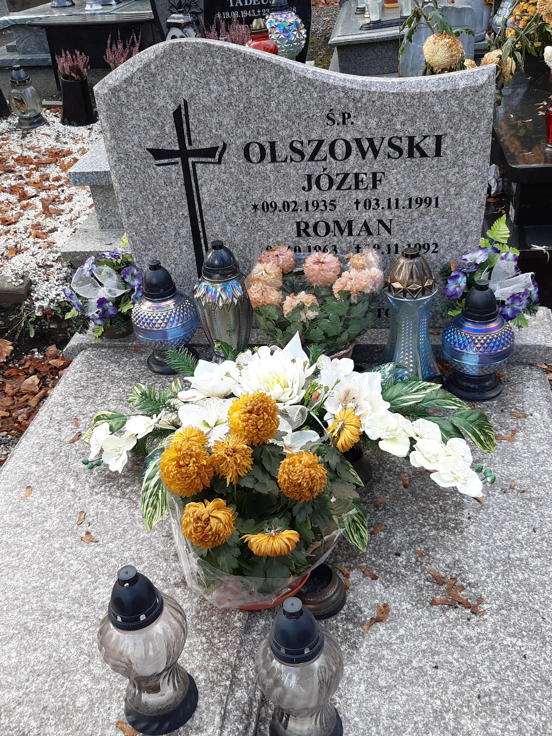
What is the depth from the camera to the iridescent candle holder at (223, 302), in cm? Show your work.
Edge pixels: (213, 240), (240, 351)
Actual size across the view ≈ 26.0 cm
Size in the image = √((240 - 213)² + (351 - 240)²) = 114 px
Focal length ≈ 740 px
Depth = focal length · actual size / size in the image = 740 · 26.0 / 114 = 168.8 cm
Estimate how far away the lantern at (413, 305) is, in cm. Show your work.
Edge pixels: (408, 247), (414, 376)
Actual size across the view ≈ 29.9 cm
Size in the image = √((414 - 408)² + (376 - 247)²) = 129 px
Depth = focal length · actual size / size in the image = 740 · 29.9 / 129 = 171.5 cm
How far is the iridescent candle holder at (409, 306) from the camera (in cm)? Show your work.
Edge pixels: (413, 247), (419, 379)
Actual size across the view ≈ 30.6 cm
Size in the image = √((419 - 413)² + (379 - 247)²) = 132 px
Depth = focal length · actual size / size in the image = 740 · 30.6 / 132 = 171.5 cm
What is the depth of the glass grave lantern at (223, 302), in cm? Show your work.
Edge pixels: (213, 240), (239, 351)
Actual size across the view ≈ 25.9 cm
Size in the image = √((239 - 213)² + (351 - 240)²) = 114 px
Depth = focal length · actual size / size in the image = 740 · 25.9 / 114 = 168.1 cm
